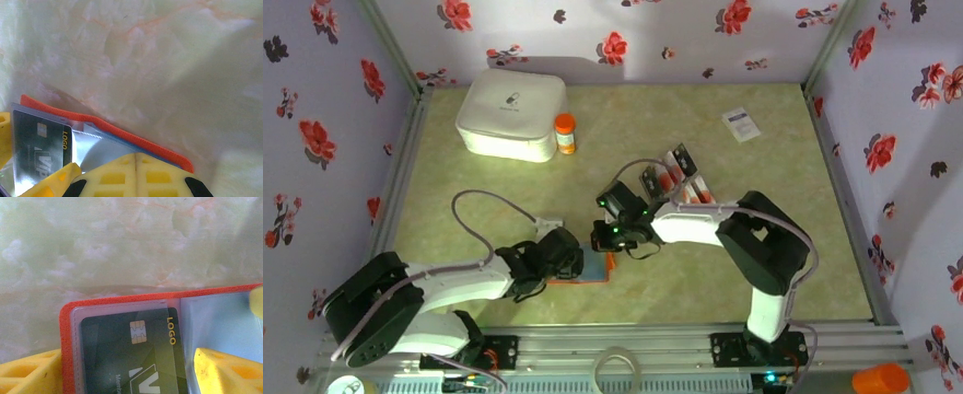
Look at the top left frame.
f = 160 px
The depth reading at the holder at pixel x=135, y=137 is 10.0 centimetres.
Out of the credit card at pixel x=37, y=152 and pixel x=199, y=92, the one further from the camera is the credit card at pixel x=37, y=152.
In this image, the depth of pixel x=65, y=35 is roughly 12.0 centimetres.
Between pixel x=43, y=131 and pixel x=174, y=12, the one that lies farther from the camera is pixel x=43, y=131.
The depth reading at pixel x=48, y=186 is 9.7 centimetres.
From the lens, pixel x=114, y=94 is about 10.5 centimetres away.
